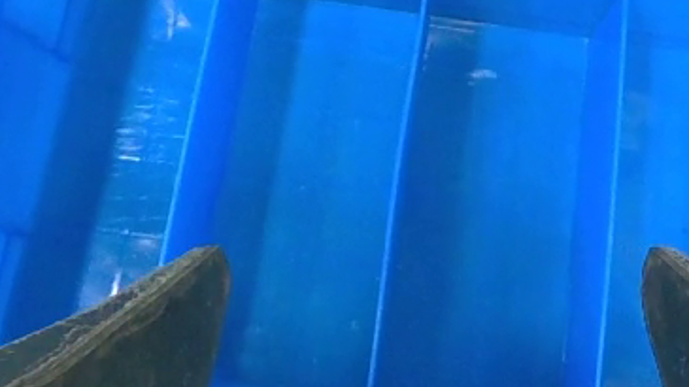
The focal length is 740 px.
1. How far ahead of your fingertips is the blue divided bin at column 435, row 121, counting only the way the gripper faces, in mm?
roughly 157 millimeters
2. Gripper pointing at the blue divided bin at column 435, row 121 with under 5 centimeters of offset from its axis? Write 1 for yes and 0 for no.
0
